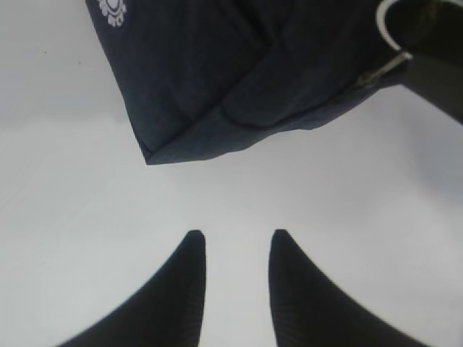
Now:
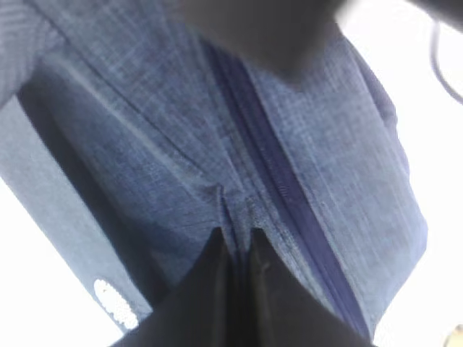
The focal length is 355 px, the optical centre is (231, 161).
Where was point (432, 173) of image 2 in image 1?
out of view
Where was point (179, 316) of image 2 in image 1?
on the gripper
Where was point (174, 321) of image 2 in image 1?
on the gripper
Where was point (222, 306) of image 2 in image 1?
on the gripper
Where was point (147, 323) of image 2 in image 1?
on the gripper
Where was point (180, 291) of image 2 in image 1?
on the gripper
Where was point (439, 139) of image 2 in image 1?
out of view
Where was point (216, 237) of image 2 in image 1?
on the gripper
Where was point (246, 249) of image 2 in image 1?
on the gripper
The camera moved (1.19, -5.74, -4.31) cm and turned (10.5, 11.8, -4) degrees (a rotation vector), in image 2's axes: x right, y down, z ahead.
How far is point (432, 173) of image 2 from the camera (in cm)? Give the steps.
Match in image 1: out of view, so can't triangulate
Depth by eye ~ 38.8 cm
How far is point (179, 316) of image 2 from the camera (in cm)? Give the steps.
Match in image 1: it moves with the camera, so can't triangulate
Depth by eye ~ 7.1 cm
